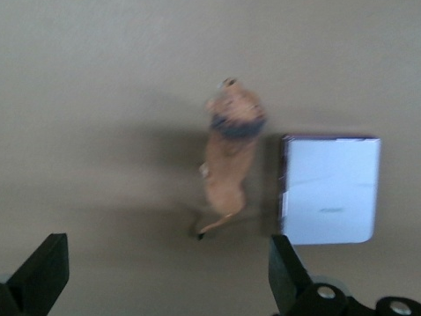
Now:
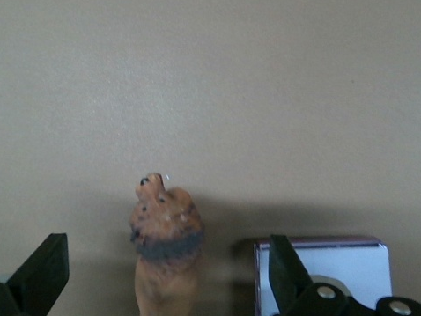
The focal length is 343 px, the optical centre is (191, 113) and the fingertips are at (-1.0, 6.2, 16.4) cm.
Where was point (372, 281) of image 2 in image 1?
[362, 164]
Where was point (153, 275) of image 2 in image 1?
[229, 150]
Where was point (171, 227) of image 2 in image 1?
[253, 114]
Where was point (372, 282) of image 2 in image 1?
[361, 165]
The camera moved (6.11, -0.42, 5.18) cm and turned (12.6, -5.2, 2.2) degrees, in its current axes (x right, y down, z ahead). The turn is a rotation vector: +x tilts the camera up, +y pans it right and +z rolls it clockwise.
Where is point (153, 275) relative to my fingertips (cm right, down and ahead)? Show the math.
Match in image 1: (229, 150)
Lens distortion: small
Corrected for the turn = (229, 150) rotated by (-12.6, 5.2, -2.2) degrees = (267, 228)
Shift in x = 267 - 153 = 114 px
Pixels from centre = 267 - 191 = 76 px
Depth = (focal length · move right - pixels from centre · move ahead) / shift = (343 · 6.11 - 76 · 5.18) / 114 = (2095.73 - 393.68) / 114 = 1702.05 / 114 = 14.9 cm
Right of the camera = (x - centre x) · depth / focal length = (153 - 191) · 14.9 / 343 = -1.7 cm
Down from the camera = (y - centre y) · depth / focal length = (275 - 113) · 14.9 / 343 = 7.0 cm
Offset = (right, down, depth) - fingertips = (-1.7, 7.0, 14.9) - (-1.0, 6.2, 16.4) = (-0.7, 0.8, -1.5) cm
Is that point where the fingertips would close? yes
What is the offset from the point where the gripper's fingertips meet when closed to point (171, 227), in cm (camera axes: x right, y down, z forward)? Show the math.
Match in image 1: (253, 114)
Lens distortion: small
Corrected for the turn = (253, 114) rotated by (-12.6, 5.2, -2.2) degrees = (289, 188)
Shift in x = 289 - 171 = 118 px
Pixels from centre = 289 - 191 = 98 px
Depth = (focal length · move right - pixels from centre · move ahead) / shift = (343 · 6.11 - 98 · 5.18) / 118 = (2095.73 - 507.64) / 118 = 1588.09 / 118 = 13.5 cm
Right of the camera = (x - centre x) · depth / focal length = (171 - 191) · 13.5 / 343 = -0.8 cm
Down from the camera = (y - centre y) · depth / focal length = (227 - 113) · 13.5 / 343 = 4.5 cm
Offset = (right, down, depth) - fingertips = (-0.8, 4.5, 13.5) - (-1.0, 6.2, 16.4) = (0.2, -1.7, -2.9) cm
Is that point where the fingertips would close? no
